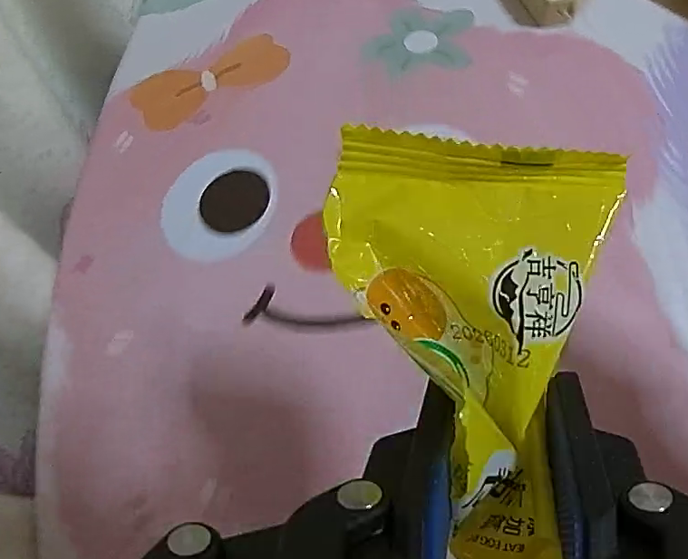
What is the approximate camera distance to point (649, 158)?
10.27 inches

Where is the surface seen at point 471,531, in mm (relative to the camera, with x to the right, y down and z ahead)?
(22, 49, 100)

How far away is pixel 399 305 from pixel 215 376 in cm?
17.3

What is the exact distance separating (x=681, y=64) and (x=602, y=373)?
21.5cm

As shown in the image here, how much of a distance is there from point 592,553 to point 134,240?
280mm

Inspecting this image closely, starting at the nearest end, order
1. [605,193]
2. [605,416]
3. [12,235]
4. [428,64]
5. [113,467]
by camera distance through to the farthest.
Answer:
[605,193] < [605,416] < [113,467] < [12,235] < [428,64]

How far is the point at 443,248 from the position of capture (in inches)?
3.88

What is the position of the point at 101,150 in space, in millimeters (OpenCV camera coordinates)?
(-159, -77, 328)

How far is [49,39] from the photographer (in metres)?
0.358

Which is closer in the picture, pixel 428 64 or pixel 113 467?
pixel 113 467

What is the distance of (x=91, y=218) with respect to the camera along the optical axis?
307mm

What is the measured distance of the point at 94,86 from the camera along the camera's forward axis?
0.395m

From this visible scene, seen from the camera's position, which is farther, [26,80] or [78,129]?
[78,129]

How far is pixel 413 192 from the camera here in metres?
0.102

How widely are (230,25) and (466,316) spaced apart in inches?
13.18

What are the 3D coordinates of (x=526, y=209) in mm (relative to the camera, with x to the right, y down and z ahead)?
(33, -13, 99)

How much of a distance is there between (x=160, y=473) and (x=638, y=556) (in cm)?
22.3

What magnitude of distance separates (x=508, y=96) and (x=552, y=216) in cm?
22.1

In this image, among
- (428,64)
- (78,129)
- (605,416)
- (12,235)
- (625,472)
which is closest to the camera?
(625,472)

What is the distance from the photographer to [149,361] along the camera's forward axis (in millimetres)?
262

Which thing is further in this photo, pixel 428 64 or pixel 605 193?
pixel 428 64

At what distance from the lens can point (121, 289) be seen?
0.282 m

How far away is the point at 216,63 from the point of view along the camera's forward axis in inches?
13.48
